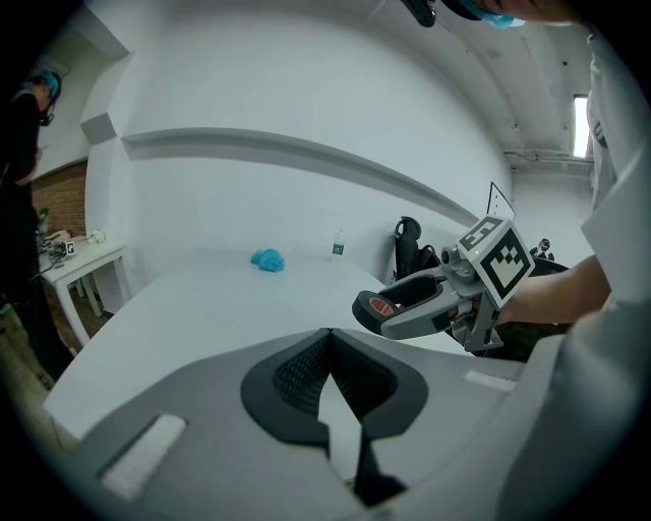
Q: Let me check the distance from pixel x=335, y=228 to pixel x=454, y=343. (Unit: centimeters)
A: 99.3 centimeters
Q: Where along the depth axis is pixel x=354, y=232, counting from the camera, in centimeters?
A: 122.0 centimeters
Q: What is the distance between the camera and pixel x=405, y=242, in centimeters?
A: 105.2 centimeters
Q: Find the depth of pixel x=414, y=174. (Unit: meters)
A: 1.075 meters
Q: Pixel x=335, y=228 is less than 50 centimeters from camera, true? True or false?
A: false
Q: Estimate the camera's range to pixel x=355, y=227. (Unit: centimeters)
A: 120.8 centimeters
